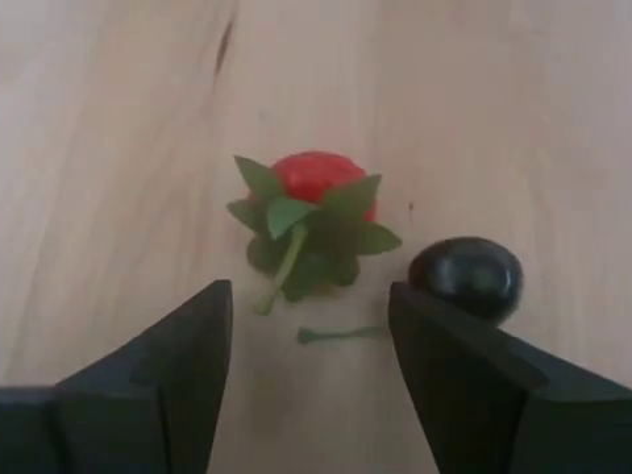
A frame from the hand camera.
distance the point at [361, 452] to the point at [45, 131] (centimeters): 12.7
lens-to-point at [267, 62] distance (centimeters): 13.9
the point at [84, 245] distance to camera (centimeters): 11.2
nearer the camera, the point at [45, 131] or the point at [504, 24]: point at [45, 131]
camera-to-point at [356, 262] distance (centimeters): 11.0
